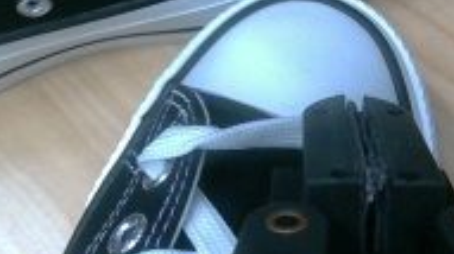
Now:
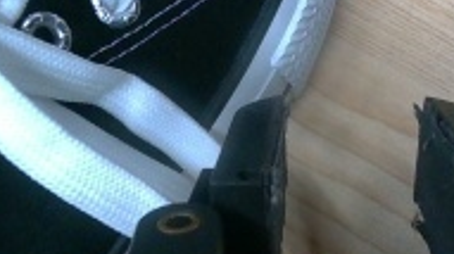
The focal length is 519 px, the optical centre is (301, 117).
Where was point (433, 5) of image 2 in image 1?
out of view
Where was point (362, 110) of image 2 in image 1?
out of view
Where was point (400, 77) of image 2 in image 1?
out of view
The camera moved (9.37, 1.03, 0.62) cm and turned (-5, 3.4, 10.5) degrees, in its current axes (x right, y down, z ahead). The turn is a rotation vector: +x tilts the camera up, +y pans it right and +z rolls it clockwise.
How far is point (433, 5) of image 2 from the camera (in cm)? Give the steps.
Same point in image 1: out of view, so can't triangulate
Depth ≈ 16.8 cm
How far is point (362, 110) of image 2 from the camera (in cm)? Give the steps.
Same point in image 1: out of view, so can't triangulate
Depth ≈ 15.6 cm
